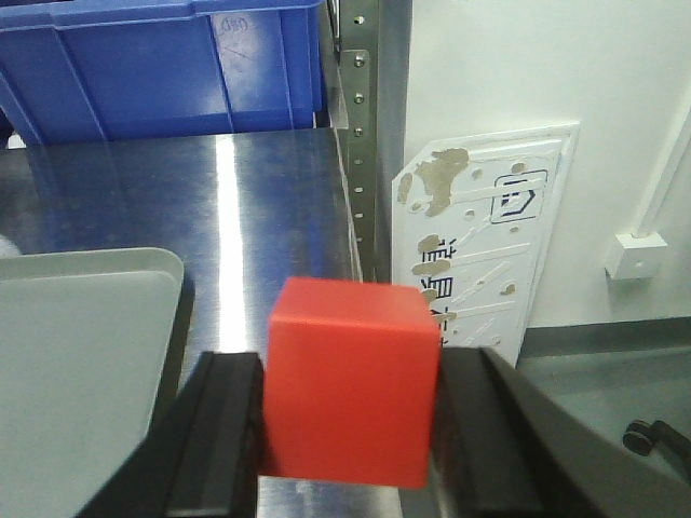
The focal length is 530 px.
Query: how wide the red block is? No need to be exact.
Result: About 0.03 m
Query: Ranking the red block and the grey metal tray by distance from the camera, which comes out farther?
Result: The grey metal tray
